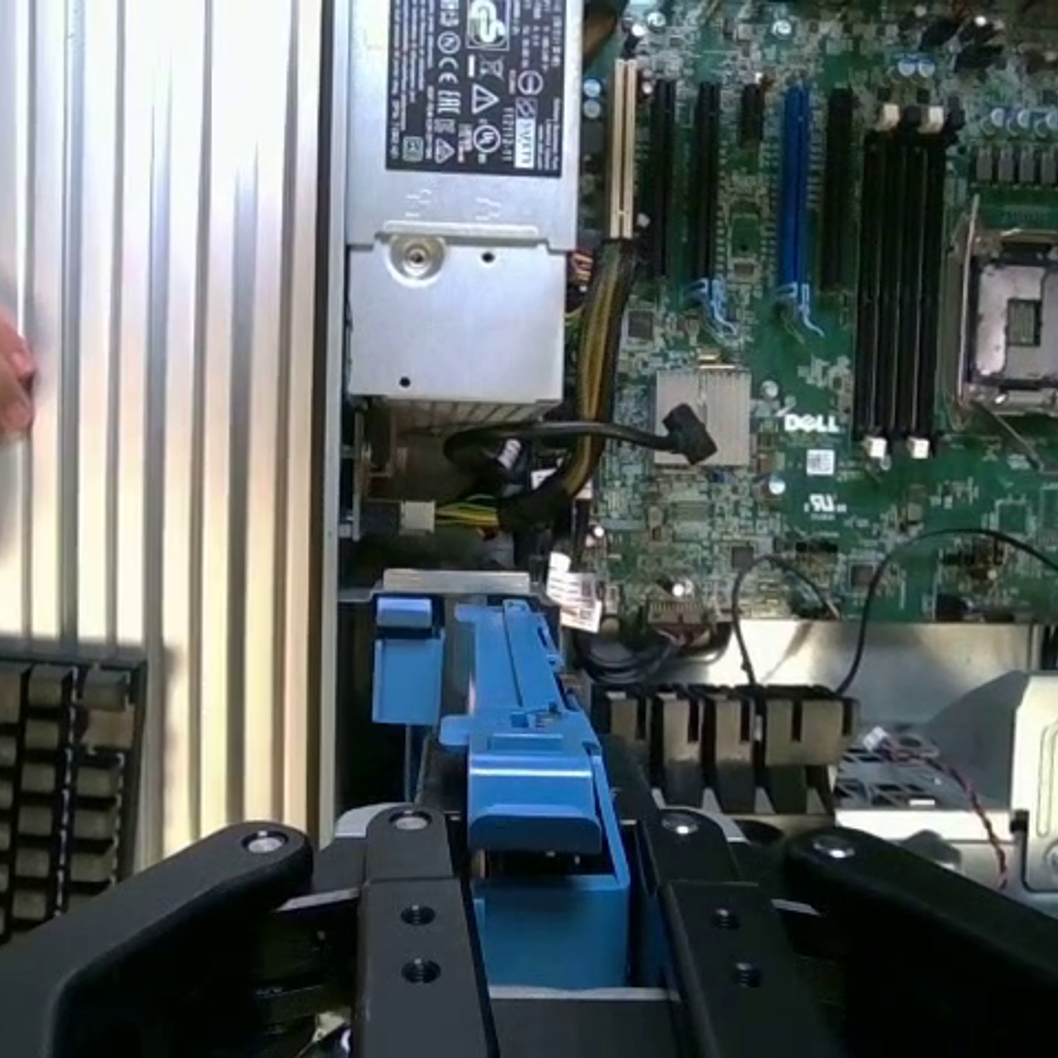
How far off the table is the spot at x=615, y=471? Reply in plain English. Measured up from the table, the spot at x=615, y=471 is at 1.6 centimetres.
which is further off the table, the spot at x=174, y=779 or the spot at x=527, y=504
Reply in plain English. The one that's higher is the spot at x=527, y=504.
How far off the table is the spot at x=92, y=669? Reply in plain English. Measured up from the table, the spot at x=92, y=669 is at 2.6 centimetres.
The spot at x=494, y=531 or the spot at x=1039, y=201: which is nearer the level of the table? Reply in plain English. Of the spot at x=494, y=531 and the spot at x=1039, y=201, the spot at x=1039, y=201 is lower.
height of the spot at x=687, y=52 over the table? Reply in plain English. Measured up from the table, the spot at x=687, y=52 is at 2.0 centimetres.
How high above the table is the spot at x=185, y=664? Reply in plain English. Measured up from the table, the spot at x=185, y=664 is at 0.0 centimetres.
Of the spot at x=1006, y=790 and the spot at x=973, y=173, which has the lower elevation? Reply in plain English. Of the spot at x=1006, y=790 and the spot at x=973, y=173, the spot at x=973, y=173 is lower.
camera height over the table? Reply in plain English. The lens's height over the table is 42.1 centimetres.
